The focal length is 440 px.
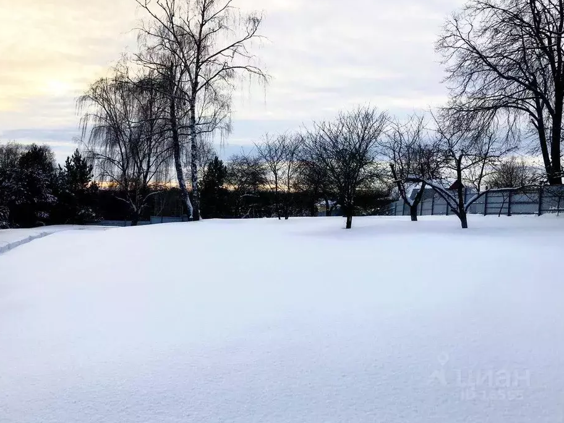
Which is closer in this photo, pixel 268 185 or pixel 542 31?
pixel 542 31

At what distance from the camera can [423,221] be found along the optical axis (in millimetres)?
16879

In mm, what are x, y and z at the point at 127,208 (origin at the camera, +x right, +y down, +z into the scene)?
(-14377, -328, 41189)

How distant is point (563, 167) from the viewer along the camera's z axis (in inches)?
682

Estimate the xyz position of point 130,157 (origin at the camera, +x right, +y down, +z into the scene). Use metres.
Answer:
(-8.36, -2.99, 24.37)

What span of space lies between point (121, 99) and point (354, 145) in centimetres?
1343

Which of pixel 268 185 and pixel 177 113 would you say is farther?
pixel 268 185

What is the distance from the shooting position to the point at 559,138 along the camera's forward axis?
1581 centimetres

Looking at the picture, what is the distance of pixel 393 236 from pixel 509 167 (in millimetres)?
31952

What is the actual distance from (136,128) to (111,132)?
3031 millimetres

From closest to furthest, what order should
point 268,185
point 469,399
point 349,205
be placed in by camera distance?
1. point 469,399
2. point 349,205
3. point 268,185

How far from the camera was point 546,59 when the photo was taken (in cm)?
1715

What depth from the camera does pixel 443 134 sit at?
1700 cm

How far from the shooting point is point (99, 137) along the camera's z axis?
76.8 feet

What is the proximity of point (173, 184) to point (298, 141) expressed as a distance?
1516cm

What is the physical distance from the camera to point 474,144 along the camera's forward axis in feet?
54.1

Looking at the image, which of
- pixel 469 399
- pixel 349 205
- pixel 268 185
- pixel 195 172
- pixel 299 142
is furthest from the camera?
pixel 268 185

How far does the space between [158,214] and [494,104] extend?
111ft

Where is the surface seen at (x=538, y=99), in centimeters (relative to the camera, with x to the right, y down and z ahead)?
(1030, -450, 1762)

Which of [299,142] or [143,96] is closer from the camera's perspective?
[143,96]

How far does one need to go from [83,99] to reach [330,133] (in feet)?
43.3

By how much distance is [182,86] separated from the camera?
19.0 m

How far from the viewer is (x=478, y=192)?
14.4 metres
